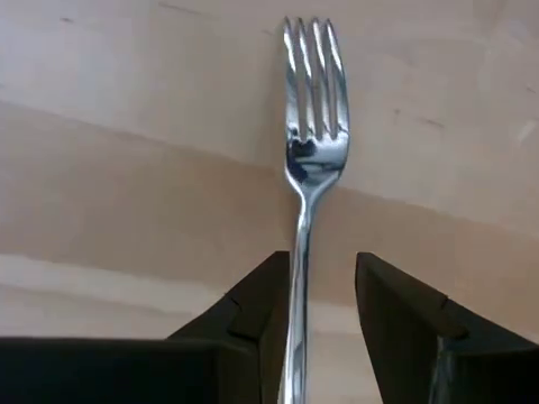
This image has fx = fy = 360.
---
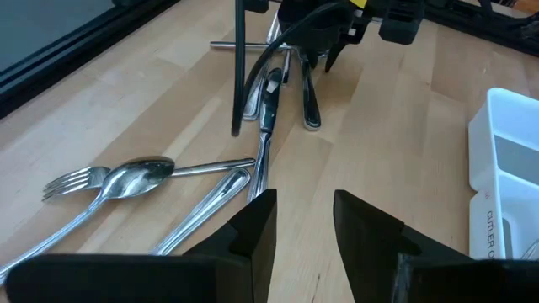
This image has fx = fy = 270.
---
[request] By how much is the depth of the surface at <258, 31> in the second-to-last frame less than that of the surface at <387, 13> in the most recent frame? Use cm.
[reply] 13.1 cm
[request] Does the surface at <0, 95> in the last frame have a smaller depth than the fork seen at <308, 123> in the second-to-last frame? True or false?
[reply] false
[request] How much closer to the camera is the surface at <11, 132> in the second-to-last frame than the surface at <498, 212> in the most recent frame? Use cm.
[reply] 10.0 cm
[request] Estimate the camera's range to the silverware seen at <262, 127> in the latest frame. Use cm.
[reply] 28.4 cm
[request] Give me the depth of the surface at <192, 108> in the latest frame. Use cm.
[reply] 28.8 cm
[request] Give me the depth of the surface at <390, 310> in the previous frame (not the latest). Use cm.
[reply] 7.6 cm
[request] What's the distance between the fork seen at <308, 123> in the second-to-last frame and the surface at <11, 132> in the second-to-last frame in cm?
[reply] 8.7 cm
